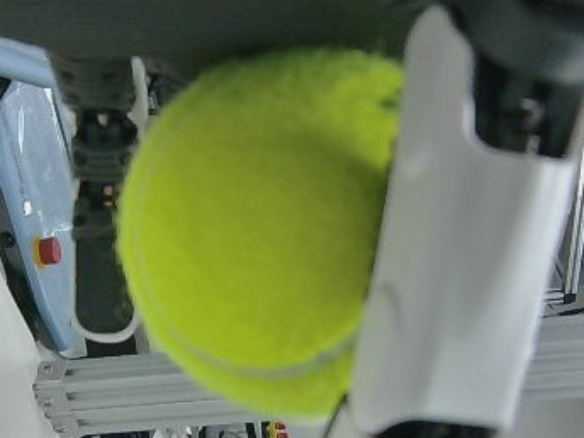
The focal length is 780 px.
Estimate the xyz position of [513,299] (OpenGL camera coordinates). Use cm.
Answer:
(2.2, -0.8, -8.1)

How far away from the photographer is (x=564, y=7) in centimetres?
6.9

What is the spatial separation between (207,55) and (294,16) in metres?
0.013

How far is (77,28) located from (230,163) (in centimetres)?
2.4

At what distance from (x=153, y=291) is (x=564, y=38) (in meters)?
0.060

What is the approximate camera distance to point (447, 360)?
82 mm

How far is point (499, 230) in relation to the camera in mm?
78

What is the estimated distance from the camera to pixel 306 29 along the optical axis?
9.4 centimetres

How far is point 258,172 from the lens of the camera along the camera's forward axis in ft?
0.318

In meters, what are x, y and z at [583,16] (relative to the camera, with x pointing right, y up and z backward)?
(0.024, 0.017, -0.069)

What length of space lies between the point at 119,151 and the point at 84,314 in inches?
1.94

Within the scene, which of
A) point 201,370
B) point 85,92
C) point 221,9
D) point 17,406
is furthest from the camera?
point 17,406

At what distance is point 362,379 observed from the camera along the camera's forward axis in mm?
88

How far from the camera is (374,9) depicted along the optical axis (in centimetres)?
9.0

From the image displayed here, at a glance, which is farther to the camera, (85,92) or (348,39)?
(85,92)

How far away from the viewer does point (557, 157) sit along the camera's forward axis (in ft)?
0.258

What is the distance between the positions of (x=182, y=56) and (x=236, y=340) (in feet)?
0.124

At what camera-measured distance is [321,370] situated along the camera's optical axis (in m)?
0.107

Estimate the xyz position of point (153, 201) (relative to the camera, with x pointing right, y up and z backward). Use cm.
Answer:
(-1.8, 0.2, -10.1)

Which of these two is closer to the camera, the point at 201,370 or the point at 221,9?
the point at 221,9

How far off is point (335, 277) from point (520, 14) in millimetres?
42

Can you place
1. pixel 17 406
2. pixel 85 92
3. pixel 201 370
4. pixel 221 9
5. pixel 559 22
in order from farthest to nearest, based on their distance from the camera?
pixel 17 406, pixel 85 92, pixel 201 370, pixel 221 9, pixel 559 22

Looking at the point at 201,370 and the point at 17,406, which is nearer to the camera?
the point at 201,370
